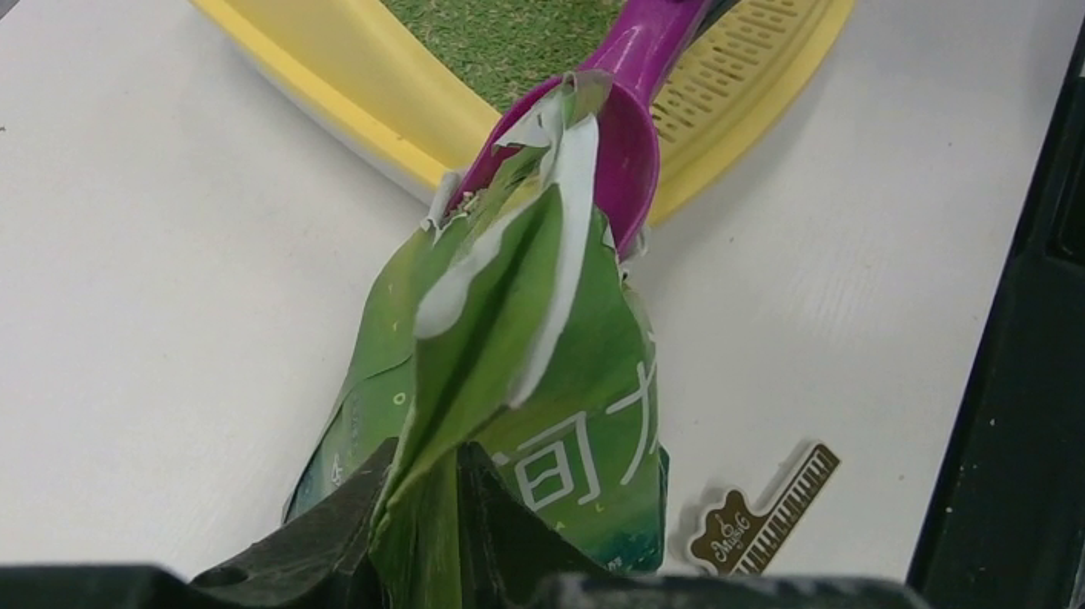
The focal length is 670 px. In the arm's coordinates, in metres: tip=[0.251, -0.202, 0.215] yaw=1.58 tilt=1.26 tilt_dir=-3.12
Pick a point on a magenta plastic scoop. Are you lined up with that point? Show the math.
Magenta plastic scoop: pixel (623, 123)
Where the gripper would land if lowered vertically: (437, 449)
Gap right in the image ≈ 0.052 m
Gap up in the image ≈ 0.104 m
Image right, in the arm's axes = (cos(yaw), sin(yaw)) = (cos(1.58), sin(1.58)) = (-0.009, 1.000)
Image up, in the arm's axes = (-sin(yaw), cos(yaw)) = (-1.000, -0.009)
Move = gap right × image right + gap up × image up = 0.052 × (-0.009, 1.000) + 0.104 × (-1.000, -0.009) = (-0.104, 0.051) m
Target = tip + move = (0.251, -0.202) + (-0.104, 0.051) = (0.147, -0.151) m
Length of the move = √((-0.104)² + 0.051²) = 0.116 m
Lined up (within 0.02 m)? 0.116 ≥ 0.02, so no
